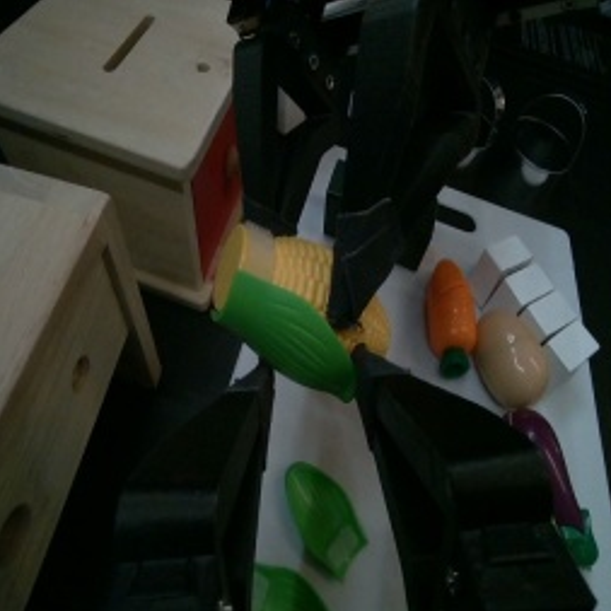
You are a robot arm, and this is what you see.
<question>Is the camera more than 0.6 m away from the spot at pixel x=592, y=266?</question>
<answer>nope</answer>
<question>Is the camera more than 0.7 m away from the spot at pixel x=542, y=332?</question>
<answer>nope</answer>
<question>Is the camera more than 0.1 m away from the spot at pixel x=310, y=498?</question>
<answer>yep</answer>
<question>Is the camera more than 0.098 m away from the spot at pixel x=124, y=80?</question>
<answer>yep</answer>
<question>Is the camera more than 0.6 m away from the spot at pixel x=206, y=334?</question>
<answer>nope</answer>
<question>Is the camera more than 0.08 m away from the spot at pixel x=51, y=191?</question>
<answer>yep</answer>
